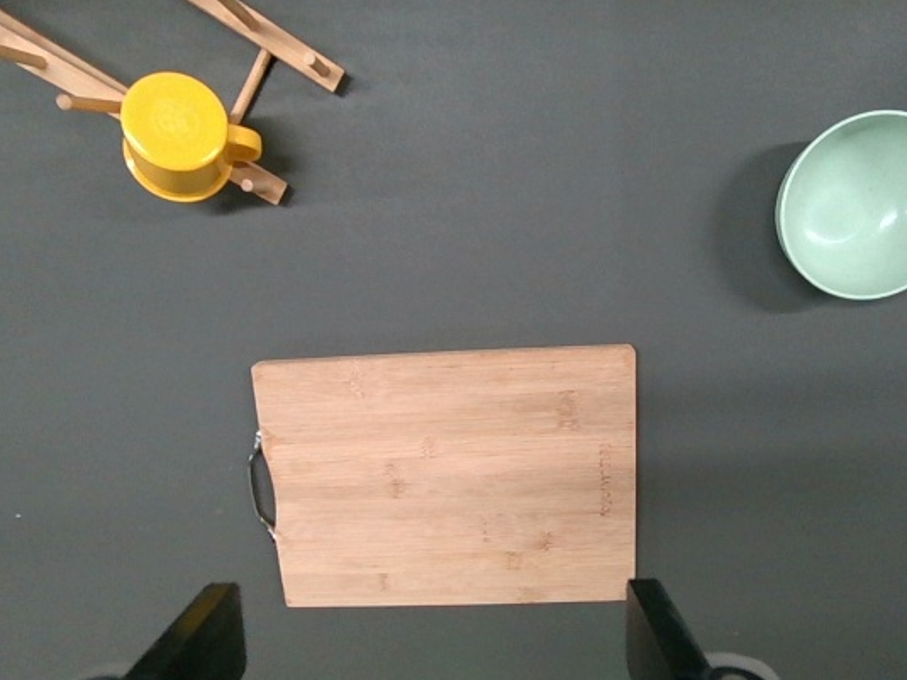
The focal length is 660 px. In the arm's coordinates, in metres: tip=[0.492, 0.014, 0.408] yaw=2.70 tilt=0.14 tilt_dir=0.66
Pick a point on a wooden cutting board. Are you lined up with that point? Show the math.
Wooden cutting board: pixel (460, 477)
Spot straight below the gripper: (495, 347)
Error right in the image ≈ -0.033 m
Error up in the image ≈ -0.116 m
Image right, in the arm's axes = (cos(yaw), sin(yaw)) = (cos(2.70), sin(2.70)) = (-0.904, 0.427)
Image up, in the arm's axes = (-sin(yaw), cos(yaw)) = (-0.427, -0.904)
Move = error right × image right + error up × image up = -0.033 × (-0.904, 0.427) + (-0.116) × (-0.427, -0.904) = (0.079, 0.091) m
Target = tip + move = (0.492, 0.014) + (0.079, 0.091) = (0.571, 0.105) m
Length of the move = √(0.079² + 0.091²) = 0.121 m
Lined up (within 0.02 m)? 0.121 ≥ 0.02, so no
